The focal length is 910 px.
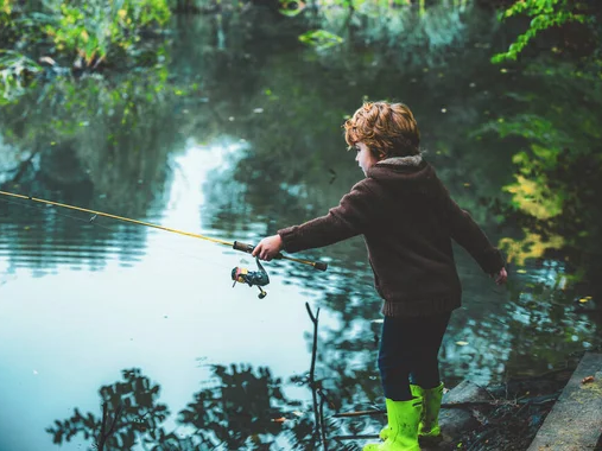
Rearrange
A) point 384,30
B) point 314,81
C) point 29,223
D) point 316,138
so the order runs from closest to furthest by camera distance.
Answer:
1. point 29,223
2. point 316,138
3. point 314,81
4. point 384,30

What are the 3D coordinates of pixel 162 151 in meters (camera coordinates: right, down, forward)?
(-1.59, -0.85, 10.41)

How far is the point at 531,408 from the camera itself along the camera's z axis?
4071 mm

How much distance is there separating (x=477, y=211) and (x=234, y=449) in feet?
14.4

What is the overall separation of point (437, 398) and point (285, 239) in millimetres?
944

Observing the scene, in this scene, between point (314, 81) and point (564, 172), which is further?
point (314, 81)

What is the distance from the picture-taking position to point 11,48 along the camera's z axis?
16.7 metres

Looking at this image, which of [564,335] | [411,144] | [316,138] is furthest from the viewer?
[316,138]

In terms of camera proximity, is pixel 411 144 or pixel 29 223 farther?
pixel 29 223

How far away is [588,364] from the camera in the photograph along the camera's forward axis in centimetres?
438

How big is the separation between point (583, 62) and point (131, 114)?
6.63 m

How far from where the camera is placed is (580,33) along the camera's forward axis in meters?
11.0

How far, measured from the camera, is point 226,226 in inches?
290

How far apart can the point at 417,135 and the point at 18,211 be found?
520 cm

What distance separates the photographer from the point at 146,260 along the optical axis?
21.6 feet

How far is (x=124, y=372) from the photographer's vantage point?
4.80 m

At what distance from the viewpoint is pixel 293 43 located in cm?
2081

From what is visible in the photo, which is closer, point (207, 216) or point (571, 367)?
point (571, 367)

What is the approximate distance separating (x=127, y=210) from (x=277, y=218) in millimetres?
1332

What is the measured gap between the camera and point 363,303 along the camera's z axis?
18.9ft

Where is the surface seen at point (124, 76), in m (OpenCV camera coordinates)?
(-3.14, -2.65, 16.19)

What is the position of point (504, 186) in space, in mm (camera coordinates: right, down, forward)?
(1940, -369, 8614)

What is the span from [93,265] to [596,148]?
580 centimetres
